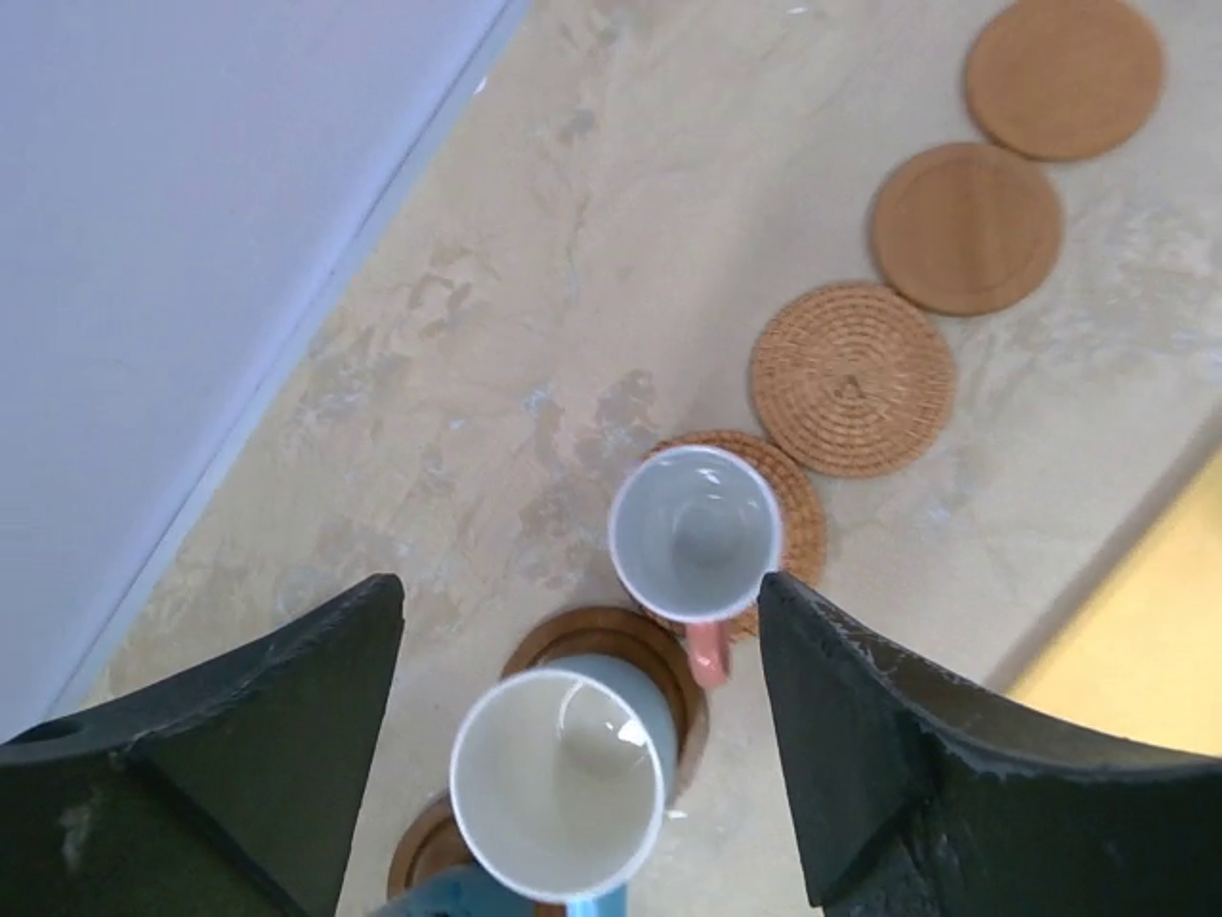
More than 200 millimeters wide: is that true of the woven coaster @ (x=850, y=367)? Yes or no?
No.
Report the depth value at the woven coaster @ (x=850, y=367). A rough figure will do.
It's roughly 0.37 meters from the lens.
